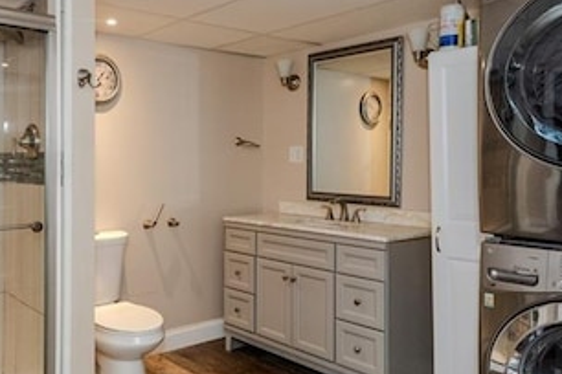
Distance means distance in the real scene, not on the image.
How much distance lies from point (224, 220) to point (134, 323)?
3.57ft

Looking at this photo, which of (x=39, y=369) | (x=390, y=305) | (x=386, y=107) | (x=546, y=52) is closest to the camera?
(x=546, y=52)

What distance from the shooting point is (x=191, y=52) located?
3.68m

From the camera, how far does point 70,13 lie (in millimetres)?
2228

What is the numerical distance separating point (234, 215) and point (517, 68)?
2.35 meters

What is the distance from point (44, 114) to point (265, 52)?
6.45 ft

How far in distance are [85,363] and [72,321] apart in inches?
7.8

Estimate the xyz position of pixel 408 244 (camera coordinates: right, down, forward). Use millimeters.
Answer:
(622, 290, 2988)

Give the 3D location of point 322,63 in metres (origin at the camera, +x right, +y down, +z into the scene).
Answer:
(0.25, -0.82, 3.75)

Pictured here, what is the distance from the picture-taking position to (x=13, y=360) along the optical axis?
257 cm

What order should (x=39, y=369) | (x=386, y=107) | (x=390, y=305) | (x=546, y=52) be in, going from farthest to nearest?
1. (x=386, y=107)
2. (x=390, y=305)
3. (x=39, y=369)
4. (x=546, y=52)

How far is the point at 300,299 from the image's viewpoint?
3.22 metres

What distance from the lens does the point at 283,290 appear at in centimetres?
331

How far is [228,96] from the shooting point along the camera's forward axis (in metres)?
3.93

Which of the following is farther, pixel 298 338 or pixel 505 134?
pixel 298 338

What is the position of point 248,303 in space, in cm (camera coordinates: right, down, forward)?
(-22, 73, 352)

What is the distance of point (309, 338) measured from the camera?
3188mm

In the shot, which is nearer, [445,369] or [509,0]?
[509,0]

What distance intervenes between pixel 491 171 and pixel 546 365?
2.17 feet

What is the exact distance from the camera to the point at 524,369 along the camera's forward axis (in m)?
2.01

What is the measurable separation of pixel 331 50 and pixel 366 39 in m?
0.27

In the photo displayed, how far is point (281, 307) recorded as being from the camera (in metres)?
3.32

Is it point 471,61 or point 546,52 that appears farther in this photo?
point 471,61
